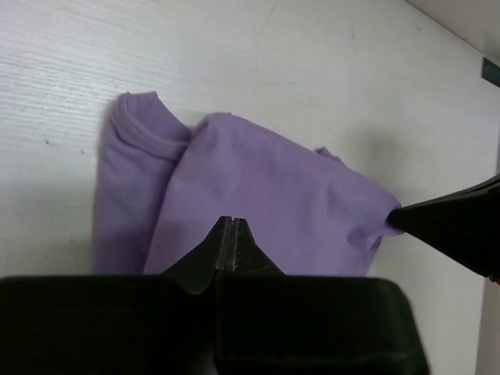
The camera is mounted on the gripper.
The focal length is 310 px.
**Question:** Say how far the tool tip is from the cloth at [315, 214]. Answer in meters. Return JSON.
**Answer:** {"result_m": 0.15}

